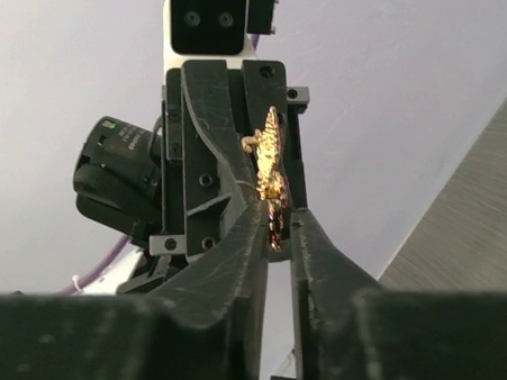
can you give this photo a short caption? robot grippers with a small gold ornament
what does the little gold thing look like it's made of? it looks like it's made of metal.
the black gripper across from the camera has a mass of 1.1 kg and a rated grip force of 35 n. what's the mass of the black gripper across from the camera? its mass is 1.1 kg.
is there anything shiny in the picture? yes, there's something shiny in view.
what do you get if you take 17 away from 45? you get 28.
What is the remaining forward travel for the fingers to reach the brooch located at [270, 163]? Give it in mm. 28mm
